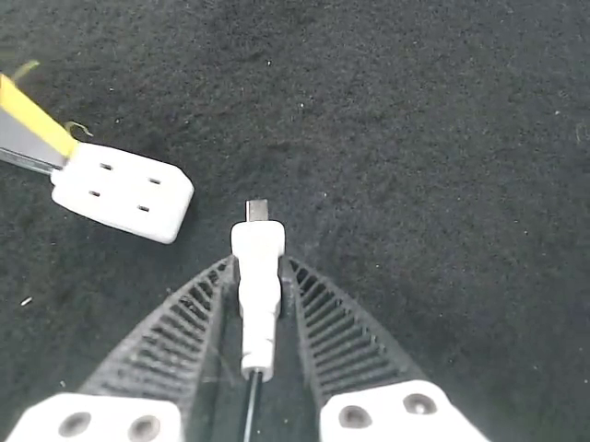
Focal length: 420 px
the spot at pixel x=90, y=68–the plug at pixel x=259, y=281 distance (meters) = 0.152
measured depth of the plug at pixel x=259, y=281 (meters) = 0.122
the spot at pixel x=503, y=323 camera distance (meters) = 0.174
